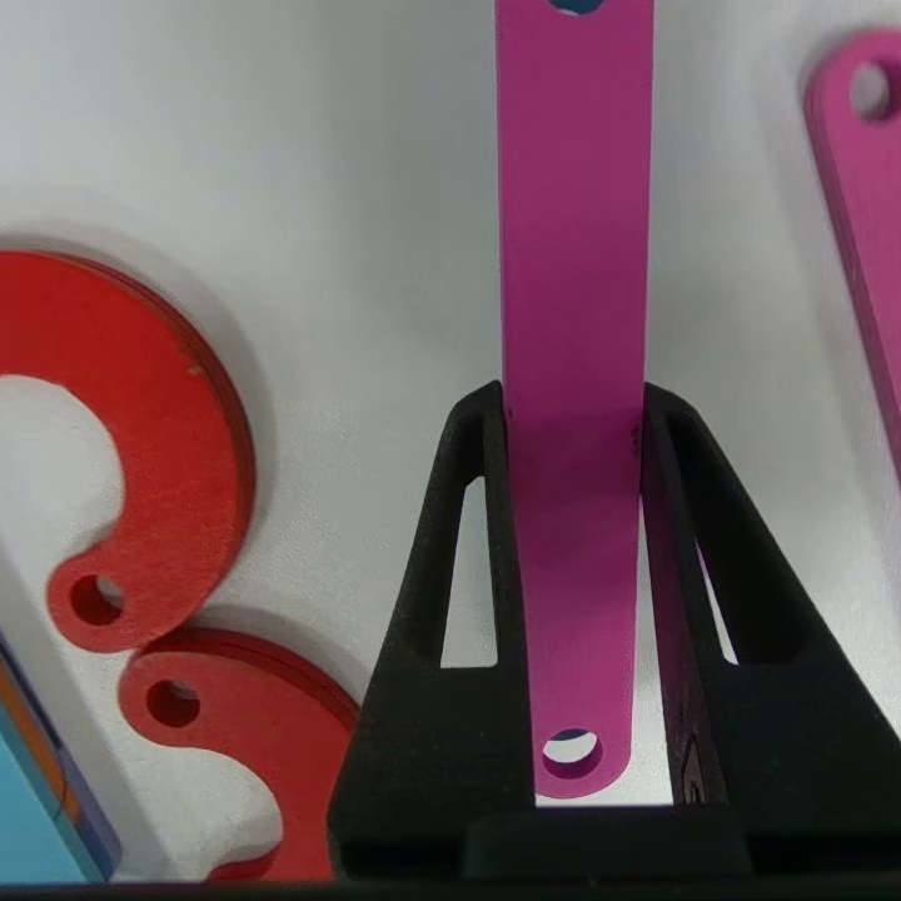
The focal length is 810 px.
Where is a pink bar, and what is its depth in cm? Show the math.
Pixel: (573, 374)
Edge pixels: (503, 399), (643, 399)
Apparent span = 643 - 503 = 140 px
Real span ≈ 2.0 cm
Distance from the camera = focal length · real span / apparent span = 810 · 2.0 / 140 = 11.6 cm
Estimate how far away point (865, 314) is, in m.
0.13
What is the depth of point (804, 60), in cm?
12.2
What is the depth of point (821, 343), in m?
0.13
